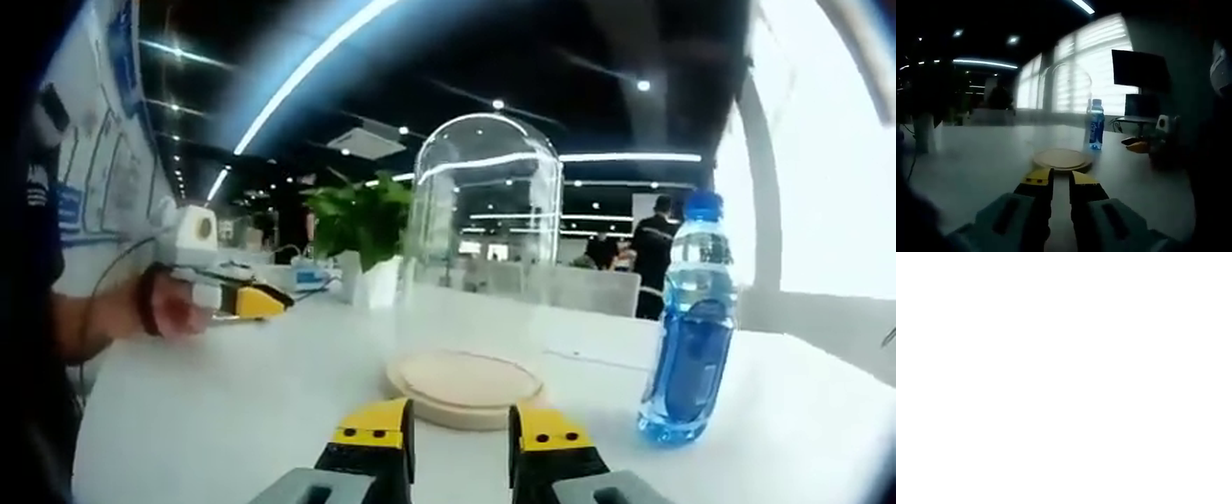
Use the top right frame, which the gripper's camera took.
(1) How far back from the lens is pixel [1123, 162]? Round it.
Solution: 0.31 meters
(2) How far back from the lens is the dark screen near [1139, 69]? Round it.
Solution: 0.79 meters
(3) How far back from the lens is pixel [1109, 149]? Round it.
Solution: 0.45 meters
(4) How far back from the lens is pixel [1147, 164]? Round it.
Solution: 0.27 meters
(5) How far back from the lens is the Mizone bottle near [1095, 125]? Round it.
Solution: 0.45 meters
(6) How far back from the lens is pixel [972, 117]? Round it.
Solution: 0.76 meters
